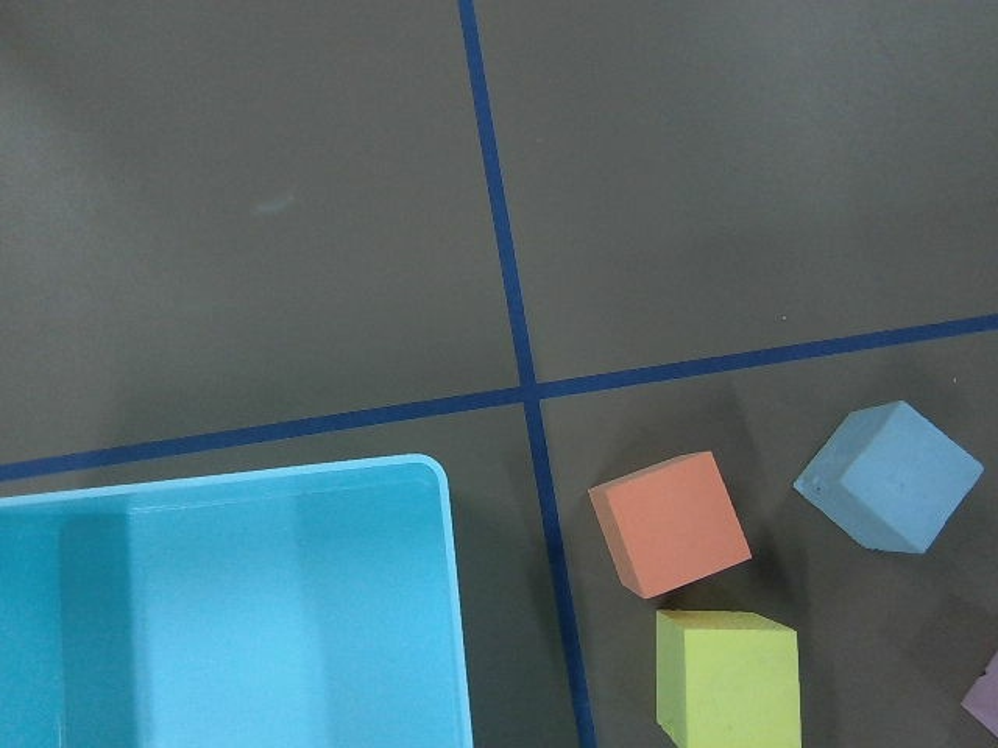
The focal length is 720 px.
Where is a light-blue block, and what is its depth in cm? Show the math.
Position in the image: (889, 479)
Opposite edges: (847, 532), (932, 426)
Size in pixels = √((932 − 847)² + (532 − 426)²) = 136 px
True size ≈ 7.9 cm
Depth = focal length × true size ÷ size in pixels = 720 × 7.9 ÷ 136 = 41.8 cm
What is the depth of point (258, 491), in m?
0.397
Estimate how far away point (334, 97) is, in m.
0.469
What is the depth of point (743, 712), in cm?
37.2
